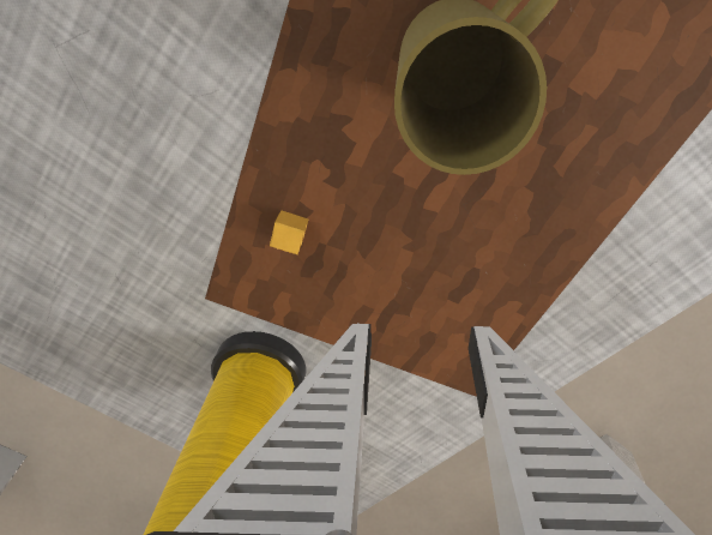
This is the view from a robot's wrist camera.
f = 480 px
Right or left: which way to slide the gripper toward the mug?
right
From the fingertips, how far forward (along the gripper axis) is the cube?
roughly 21.0 cm
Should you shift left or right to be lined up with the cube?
left
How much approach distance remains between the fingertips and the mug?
roughly 22.6 cm
